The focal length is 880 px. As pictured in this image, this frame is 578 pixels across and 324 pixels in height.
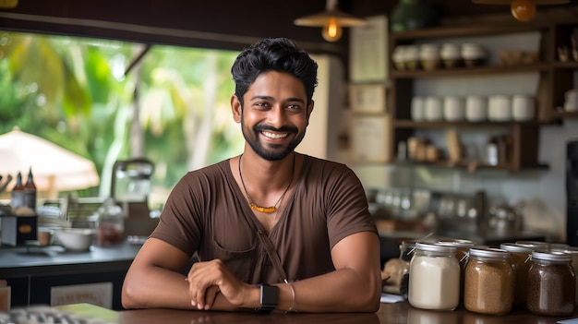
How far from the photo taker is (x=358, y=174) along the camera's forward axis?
289 inches

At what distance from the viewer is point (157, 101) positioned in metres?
15.1

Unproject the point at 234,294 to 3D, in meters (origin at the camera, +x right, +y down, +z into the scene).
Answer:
(-0.16, 0.39, 2.58)

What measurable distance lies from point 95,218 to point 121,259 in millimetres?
924

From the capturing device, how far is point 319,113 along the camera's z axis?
24.5ft

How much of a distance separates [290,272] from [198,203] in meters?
0.38

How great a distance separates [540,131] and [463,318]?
364 centimetres

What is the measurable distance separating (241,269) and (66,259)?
1975mm

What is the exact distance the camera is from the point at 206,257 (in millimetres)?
2975

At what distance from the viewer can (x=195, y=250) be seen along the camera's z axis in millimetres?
2959

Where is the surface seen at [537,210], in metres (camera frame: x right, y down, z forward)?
(1.72, 0.33, 6.07)

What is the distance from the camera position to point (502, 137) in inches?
241

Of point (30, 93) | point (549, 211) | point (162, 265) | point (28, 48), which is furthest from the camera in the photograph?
point (30, 93)

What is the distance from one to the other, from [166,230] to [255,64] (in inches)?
24.2

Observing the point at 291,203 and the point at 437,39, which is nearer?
the point at 291,203

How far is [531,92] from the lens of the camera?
6.13 metres

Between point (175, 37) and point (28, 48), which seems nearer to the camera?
point (175, 37)

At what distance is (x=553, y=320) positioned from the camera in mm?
2762

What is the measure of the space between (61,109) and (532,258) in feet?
42.4

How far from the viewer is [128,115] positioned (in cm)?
1517

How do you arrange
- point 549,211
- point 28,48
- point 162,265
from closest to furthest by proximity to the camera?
point 162,265, point 549,211, point 28,48

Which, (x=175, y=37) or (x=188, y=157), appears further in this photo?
(x=188, y=157)

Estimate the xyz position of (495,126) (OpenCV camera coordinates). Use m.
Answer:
(1.47, -0.26, 6.23)
